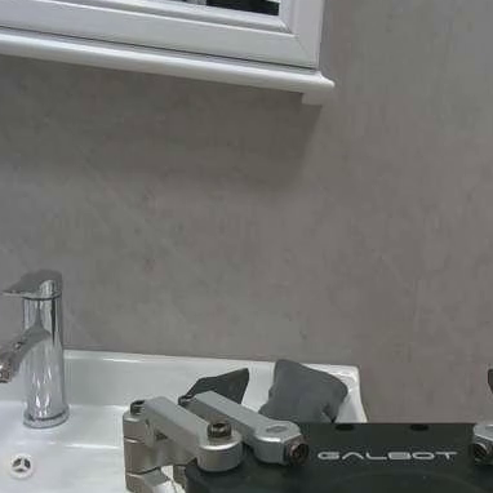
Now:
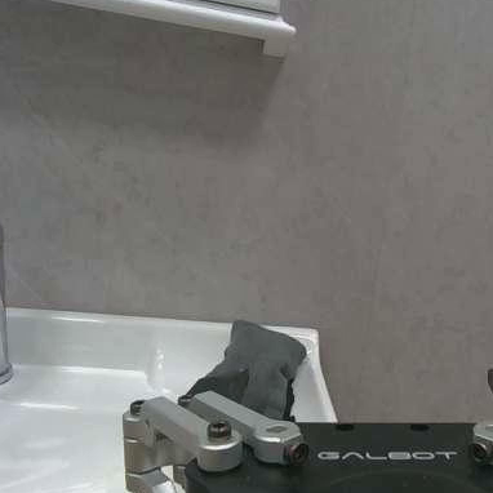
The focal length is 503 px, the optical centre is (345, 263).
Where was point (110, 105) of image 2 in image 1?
[158, 157]
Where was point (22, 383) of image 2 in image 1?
[78, 424]
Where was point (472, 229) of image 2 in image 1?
out of view
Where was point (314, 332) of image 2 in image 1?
[354, 370]
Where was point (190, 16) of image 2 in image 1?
[234, 76]
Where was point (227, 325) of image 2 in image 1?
[270, 365]
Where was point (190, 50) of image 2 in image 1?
[232, 103]
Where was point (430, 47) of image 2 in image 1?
[462, 89]
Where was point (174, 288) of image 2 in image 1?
[219, 328]
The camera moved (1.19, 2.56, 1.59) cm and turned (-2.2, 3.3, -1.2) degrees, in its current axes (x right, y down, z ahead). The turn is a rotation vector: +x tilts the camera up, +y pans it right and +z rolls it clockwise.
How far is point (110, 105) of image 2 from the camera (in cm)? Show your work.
In image 1: (158, 157)
Lens distortion: small
Corrected for the turn = (158, 157) rotated by (2.2, -3.3, 1.2) degrees = (125, 130)
Parallax in y = 130 - 105 = 25 px
Pixels from centre = 130 - 263 = -133 px
Depth = (focal length × move down - pixels from centre × move ahead) / parallax = (503 × 2.56 - (-133) × 1.59) / 25 = (1287.68 - (-211.47)) / 25 = 1499.15 / 25 = 60.0 cm
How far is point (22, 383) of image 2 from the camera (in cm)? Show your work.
In image 1: (78, 424)
Lens distortion: small
Corrected for the turn = (78, 424) rotated by (2.2, -3.3, 1.2) degrees = (40, 402)
Parallax in y = 402 - 383 = 19 px
Pixels from centre = 402 - 263 = 139 px
Depth = (focal length × move down - pixels from centre × move ahead) / parallax = (503 × 2.56 - 139 × 1.59) / 19 = (1287.68 - 221.01) / 19 = 1066.67 / 19 = 56.1 cm
